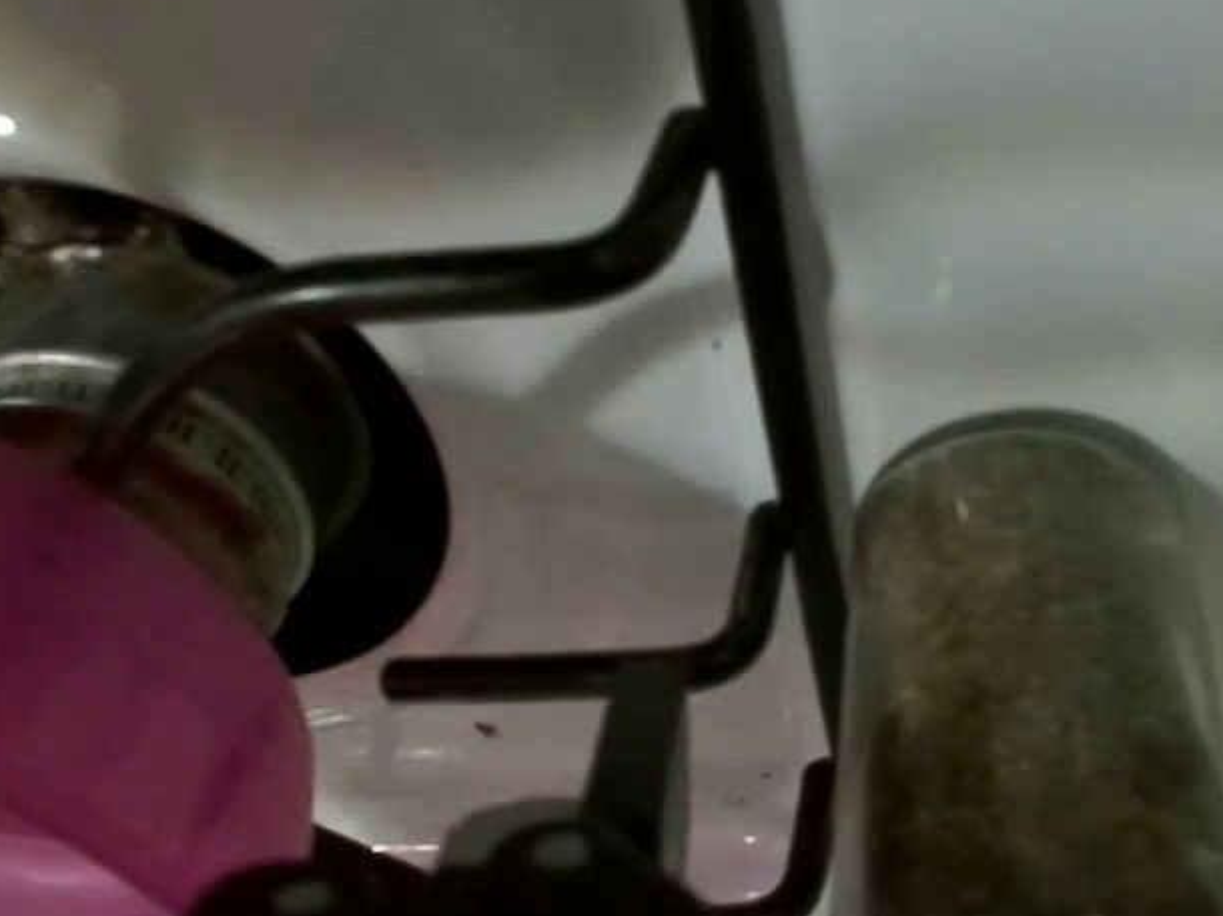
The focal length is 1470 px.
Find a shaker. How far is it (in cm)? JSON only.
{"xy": [1041, 704], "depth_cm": 14.7}
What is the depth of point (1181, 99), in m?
0.159
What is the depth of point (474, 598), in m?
0.250
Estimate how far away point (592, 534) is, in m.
0.238
